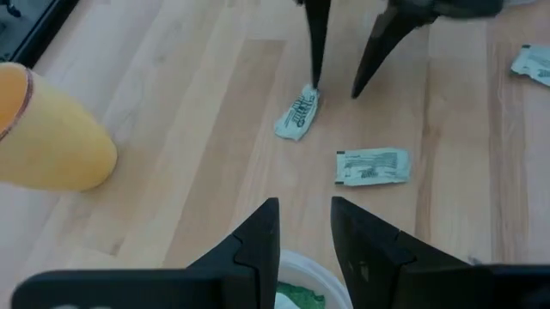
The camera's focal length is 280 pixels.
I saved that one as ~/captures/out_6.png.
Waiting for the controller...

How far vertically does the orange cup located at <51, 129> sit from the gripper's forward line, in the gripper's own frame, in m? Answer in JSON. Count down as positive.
{"down_m": -0.005}

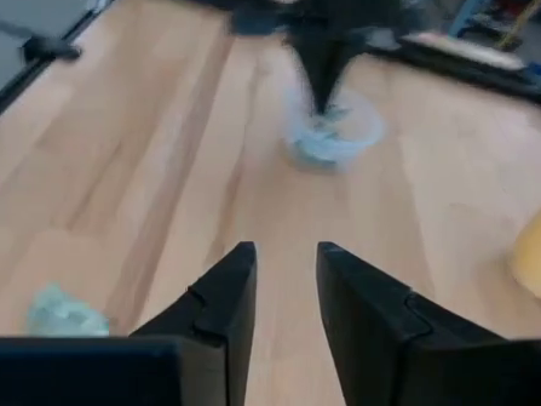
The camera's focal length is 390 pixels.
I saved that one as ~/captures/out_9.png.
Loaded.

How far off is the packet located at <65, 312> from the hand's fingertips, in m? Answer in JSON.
{"value_m": 0.204}

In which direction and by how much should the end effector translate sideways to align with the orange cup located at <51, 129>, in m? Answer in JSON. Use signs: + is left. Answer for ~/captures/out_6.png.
{"left_m": 0.178}

